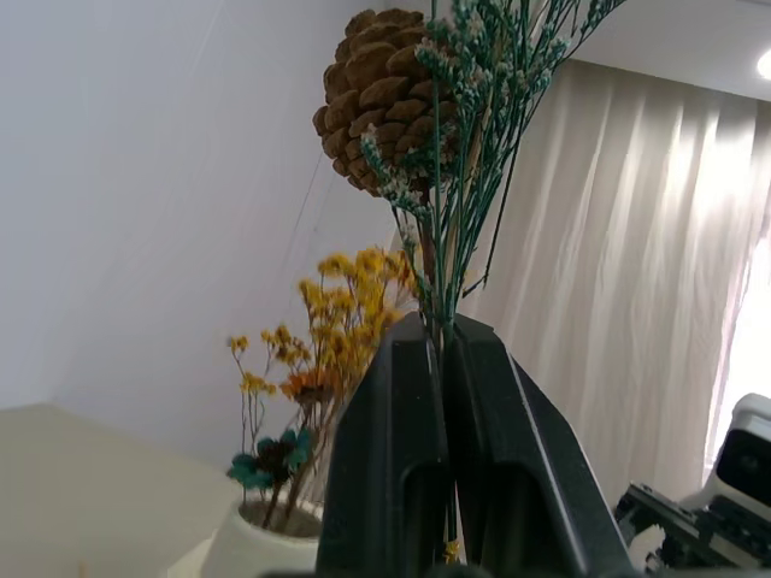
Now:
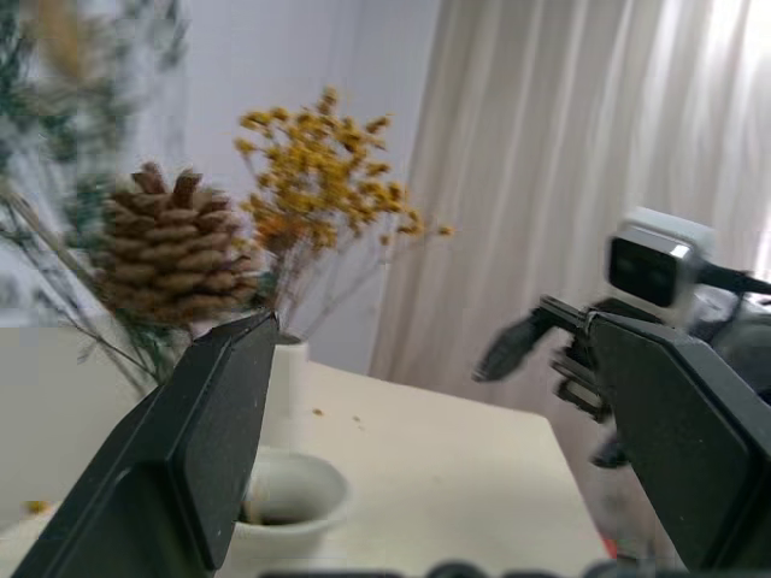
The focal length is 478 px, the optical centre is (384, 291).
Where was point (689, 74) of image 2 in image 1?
[647, 224]
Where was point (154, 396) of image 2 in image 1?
on the gripper
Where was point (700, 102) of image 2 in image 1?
[657, 251]
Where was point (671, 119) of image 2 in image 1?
[631, 263]
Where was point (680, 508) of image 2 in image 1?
on the gripper
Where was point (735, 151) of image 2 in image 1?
[688, 298]
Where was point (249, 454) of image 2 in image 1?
on the gripper
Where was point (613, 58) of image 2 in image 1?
[581, 201]
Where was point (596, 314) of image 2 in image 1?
on the gripper
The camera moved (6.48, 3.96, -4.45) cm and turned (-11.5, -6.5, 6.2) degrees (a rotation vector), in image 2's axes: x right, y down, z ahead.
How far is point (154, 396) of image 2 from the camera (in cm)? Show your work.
In image 1: it moves with the camera, so can't triangulate
Estimated depth: about 6.7 cm
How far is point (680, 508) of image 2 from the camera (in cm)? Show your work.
In image 1: it moves with the camera, so can't triangulate
Estimated depth: about 7.2 cm
